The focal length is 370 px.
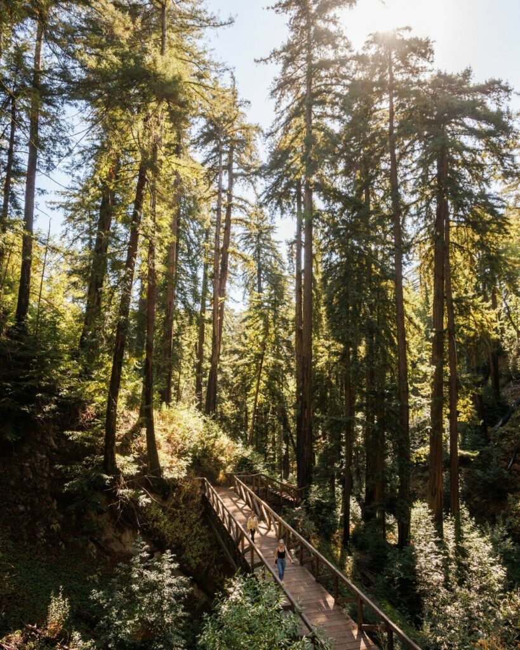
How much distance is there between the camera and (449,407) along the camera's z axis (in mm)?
14992

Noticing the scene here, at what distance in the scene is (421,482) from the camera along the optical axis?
24.6m

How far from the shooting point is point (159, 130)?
1188cm

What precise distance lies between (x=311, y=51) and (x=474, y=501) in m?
23.6

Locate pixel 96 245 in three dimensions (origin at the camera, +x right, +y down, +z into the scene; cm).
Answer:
(-710, -343, 1592)

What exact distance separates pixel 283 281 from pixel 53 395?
20.4m

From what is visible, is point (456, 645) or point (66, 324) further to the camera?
point (66, 324)

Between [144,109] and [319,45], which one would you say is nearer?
[144,109]

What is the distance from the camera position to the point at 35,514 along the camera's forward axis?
10367mm

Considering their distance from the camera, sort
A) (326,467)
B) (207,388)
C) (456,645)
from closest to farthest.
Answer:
1. (456,645)
2. (326,467)
3. (207,388)

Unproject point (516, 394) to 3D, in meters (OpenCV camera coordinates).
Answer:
(18.62, 5.05, 26.66)

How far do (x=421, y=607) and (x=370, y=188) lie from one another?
16.4m

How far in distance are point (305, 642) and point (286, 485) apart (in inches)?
410

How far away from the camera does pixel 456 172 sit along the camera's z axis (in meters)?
14.3

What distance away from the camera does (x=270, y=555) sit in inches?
427

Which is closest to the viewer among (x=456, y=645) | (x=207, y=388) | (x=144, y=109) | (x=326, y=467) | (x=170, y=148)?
(x=456, y=645)

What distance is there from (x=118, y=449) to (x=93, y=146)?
10.8 meters

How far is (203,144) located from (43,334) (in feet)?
48.7

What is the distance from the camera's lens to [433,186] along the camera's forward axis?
14203 mm

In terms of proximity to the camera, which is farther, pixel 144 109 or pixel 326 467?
pixel 326 467

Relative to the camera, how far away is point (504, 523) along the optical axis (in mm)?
15930

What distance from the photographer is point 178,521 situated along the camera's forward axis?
508 inches

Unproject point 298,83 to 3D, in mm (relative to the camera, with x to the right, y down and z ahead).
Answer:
(1898, -11839, 18000)
